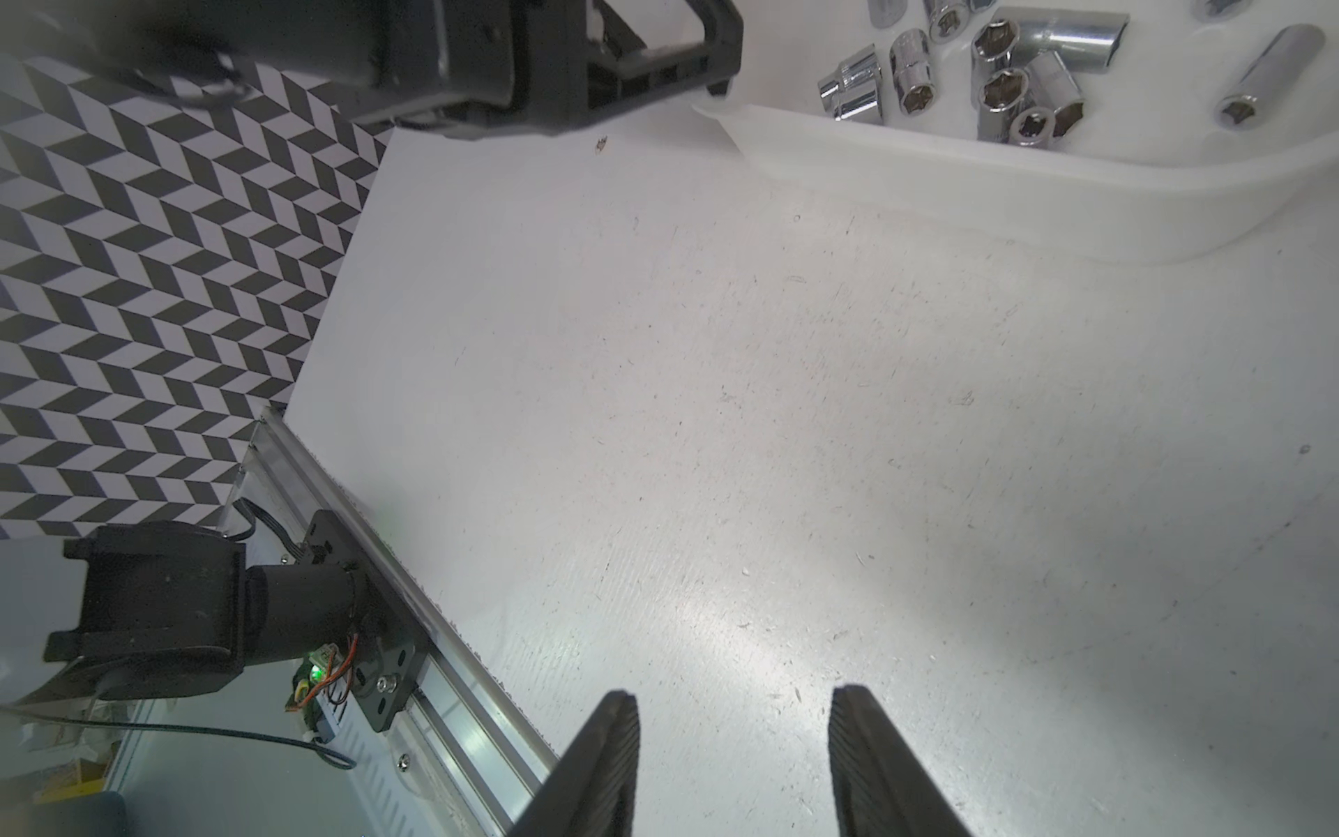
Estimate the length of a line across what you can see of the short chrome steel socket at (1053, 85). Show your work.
Real size ≈ 3.1 cm
Opposite edges: (1038, 56), (1073, 125)
Size in the image = √((1073 - 1038)² + (125 - 56)²) = 77 px
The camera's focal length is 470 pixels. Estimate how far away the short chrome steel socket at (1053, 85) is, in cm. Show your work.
Depth = focal length × real size / size in the image = 470 × 3.1 / 77 = 18.9 cm
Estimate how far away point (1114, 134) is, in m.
0.18
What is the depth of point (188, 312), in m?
0.45
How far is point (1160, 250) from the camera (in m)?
0.15
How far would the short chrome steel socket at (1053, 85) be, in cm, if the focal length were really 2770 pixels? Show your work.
Depth = focal length × real size / size in the image = 2770 × 3.1 / 77 = 111.5 cm
